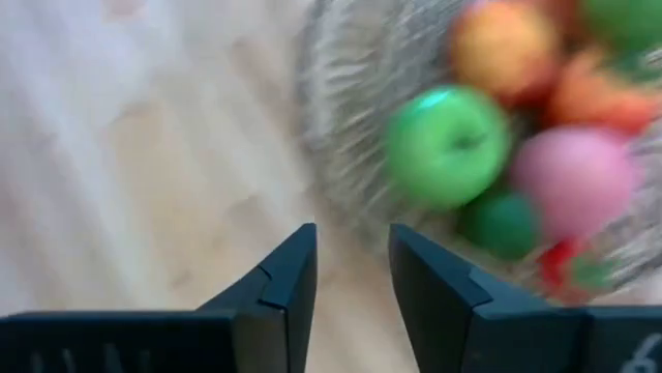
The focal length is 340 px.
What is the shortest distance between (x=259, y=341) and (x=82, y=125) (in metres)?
0.338

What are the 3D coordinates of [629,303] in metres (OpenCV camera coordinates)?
(0.235, 0.091, 0.261)

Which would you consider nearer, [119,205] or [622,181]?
[622,181]

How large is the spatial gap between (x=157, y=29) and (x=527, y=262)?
37.6cm

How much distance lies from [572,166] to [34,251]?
1.329 feet

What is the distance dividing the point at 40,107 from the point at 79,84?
0.127ft

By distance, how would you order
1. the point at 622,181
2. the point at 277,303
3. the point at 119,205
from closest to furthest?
1. the point at 277,303
2. the point at 622,181
3. the point at 119,205

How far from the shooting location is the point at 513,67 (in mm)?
218

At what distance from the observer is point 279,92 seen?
0.298m

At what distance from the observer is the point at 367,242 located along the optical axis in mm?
268

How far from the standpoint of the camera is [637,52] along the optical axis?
0.706 feet

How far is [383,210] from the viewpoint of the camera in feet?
0.897

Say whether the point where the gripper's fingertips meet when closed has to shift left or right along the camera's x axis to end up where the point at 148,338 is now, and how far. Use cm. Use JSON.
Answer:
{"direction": "left", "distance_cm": 3.0}

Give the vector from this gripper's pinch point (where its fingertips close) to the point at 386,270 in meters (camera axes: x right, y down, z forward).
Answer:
(0.035, 0.049, 0.160)

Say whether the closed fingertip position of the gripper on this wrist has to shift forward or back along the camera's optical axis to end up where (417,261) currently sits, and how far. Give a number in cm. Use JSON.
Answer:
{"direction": "back", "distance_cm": 2.7}

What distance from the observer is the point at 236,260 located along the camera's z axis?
10.74 inches

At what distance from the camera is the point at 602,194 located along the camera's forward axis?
7.83 inches

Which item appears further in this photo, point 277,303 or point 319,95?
point 319,95

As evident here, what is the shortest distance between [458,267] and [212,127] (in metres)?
0.264

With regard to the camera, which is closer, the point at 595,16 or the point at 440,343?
the point at 440,343

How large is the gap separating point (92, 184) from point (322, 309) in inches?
8.71

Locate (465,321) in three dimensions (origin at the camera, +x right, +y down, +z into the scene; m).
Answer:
(0.025, 0.025, 0.062)

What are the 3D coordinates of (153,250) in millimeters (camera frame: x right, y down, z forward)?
(-145, 52, 275)

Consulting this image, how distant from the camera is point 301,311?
0.242 ft

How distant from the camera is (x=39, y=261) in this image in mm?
274

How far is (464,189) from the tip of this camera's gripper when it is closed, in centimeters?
12.3

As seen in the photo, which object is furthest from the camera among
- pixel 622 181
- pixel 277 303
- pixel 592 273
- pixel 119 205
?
pixel 119 205
